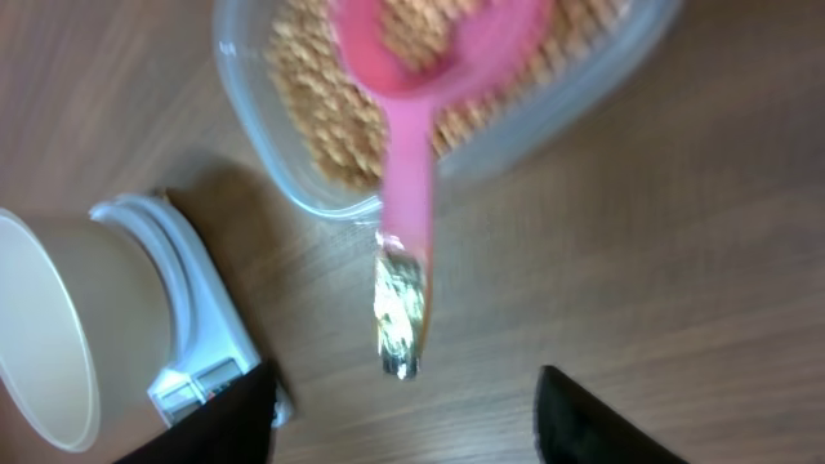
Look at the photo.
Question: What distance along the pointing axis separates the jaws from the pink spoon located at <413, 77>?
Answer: 3.6 inches

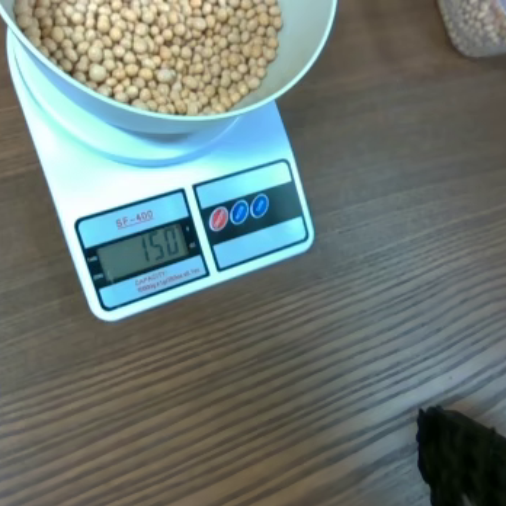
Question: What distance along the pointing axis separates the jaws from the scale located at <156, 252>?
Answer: 7.3 inches

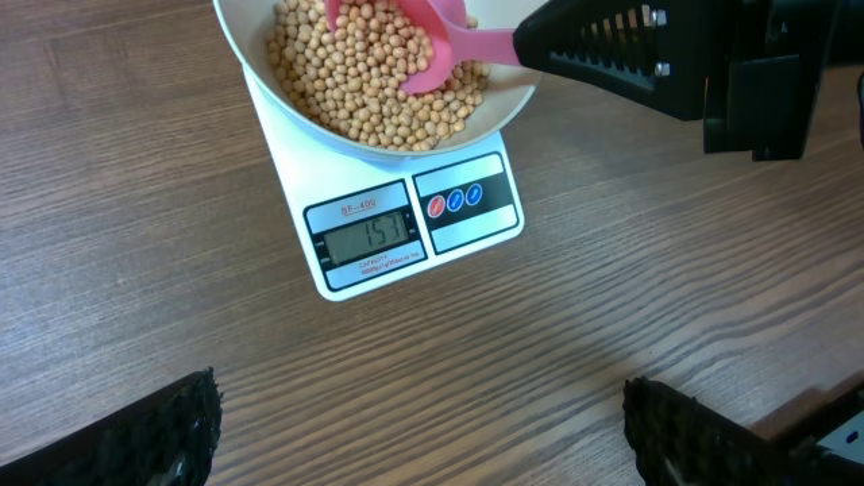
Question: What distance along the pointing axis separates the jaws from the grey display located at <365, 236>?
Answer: 7.3 inches

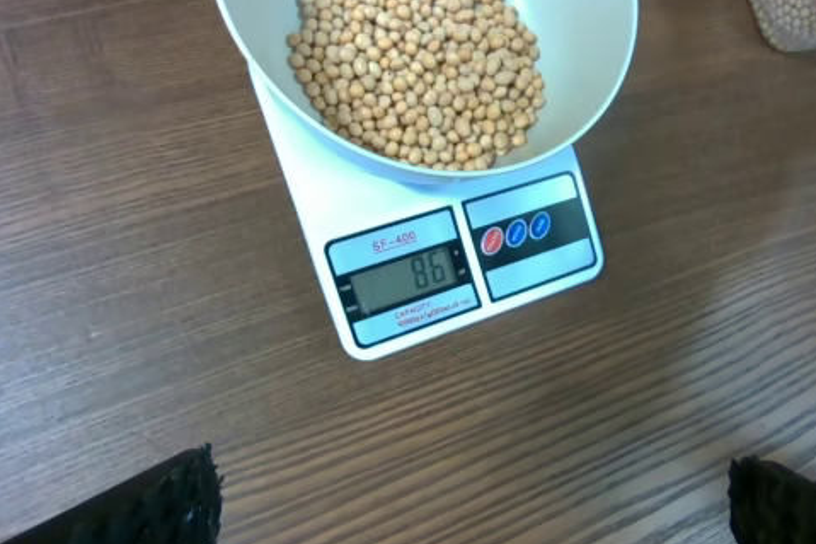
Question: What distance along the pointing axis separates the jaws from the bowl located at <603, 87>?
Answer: 6.9 inches

